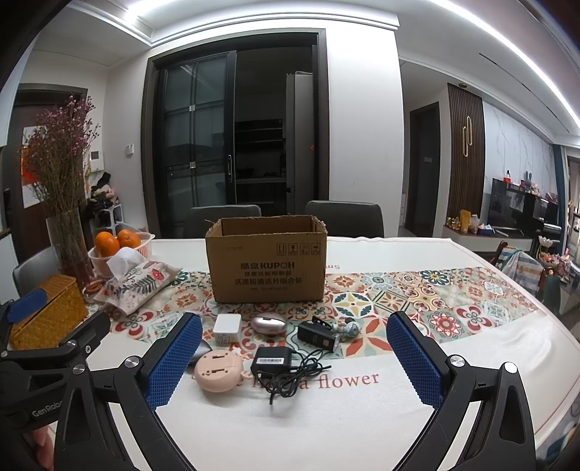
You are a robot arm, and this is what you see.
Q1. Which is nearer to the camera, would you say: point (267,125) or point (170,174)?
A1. Point (170,174).

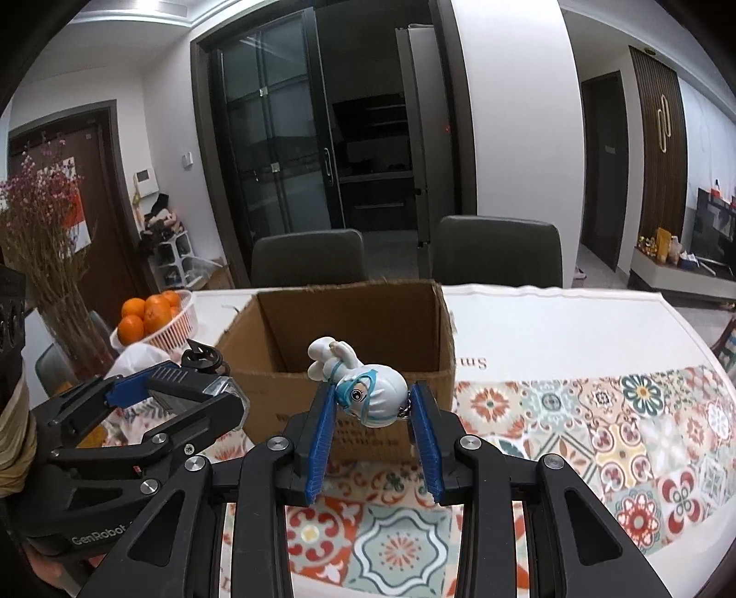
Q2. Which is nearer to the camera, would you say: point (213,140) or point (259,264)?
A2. Point (259,264).

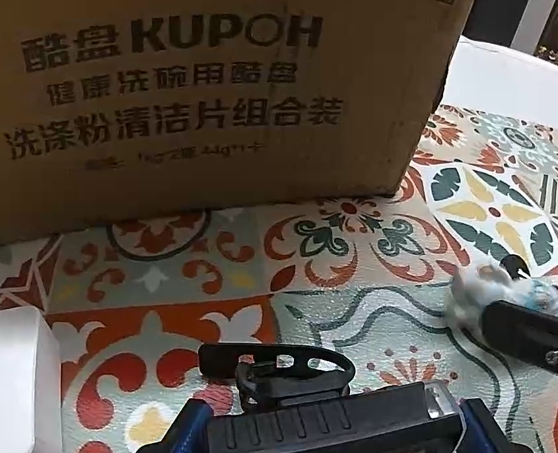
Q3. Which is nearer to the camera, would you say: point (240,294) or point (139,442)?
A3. Point (139,442).

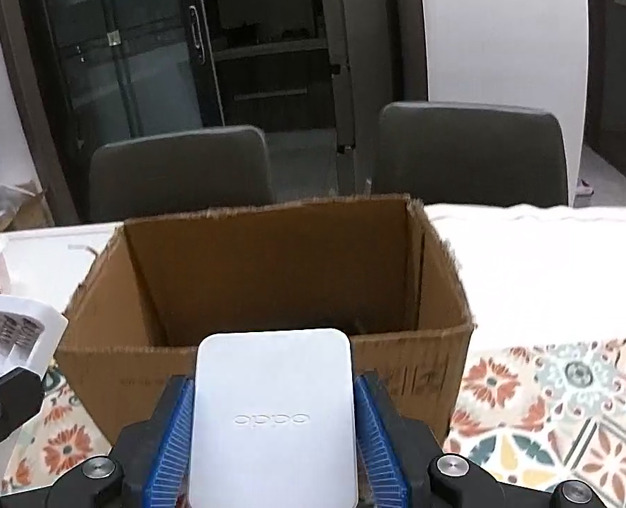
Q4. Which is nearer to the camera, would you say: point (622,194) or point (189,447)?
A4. Point (189,447).

